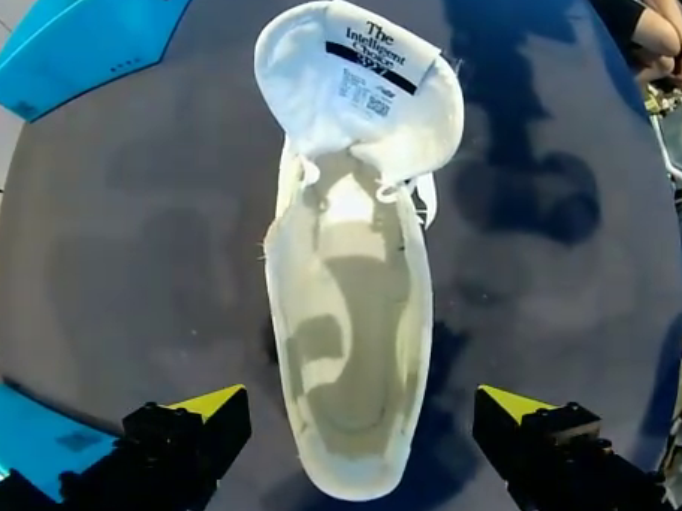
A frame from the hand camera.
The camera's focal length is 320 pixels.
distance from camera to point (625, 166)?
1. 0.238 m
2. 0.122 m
1.
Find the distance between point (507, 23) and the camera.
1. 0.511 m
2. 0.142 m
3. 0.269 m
3.
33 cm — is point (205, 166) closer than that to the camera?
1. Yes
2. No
1.
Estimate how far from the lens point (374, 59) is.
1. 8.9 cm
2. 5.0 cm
1.
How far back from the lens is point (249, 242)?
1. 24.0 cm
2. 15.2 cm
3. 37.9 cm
1.
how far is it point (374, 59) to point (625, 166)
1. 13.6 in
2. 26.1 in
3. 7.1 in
1.
